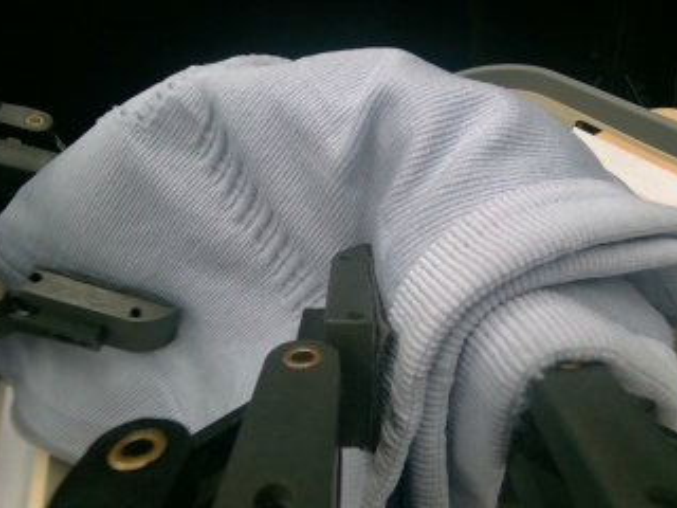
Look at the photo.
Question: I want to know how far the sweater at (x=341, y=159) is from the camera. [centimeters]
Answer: Around 10.7 centimeters.

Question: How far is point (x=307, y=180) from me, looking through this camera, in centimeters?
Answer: Approximately 11.5 centimeters.

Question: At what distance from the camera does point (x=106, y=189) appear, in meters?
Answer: Approximately 0.129 meters.

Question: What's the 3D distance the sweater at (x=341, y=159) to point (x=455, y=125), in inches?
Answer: ~1.1 inches

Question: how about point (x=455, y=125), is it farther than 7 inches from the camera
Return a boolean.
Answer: False

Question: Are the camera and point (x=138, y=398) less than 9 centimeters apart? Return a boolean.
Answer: False

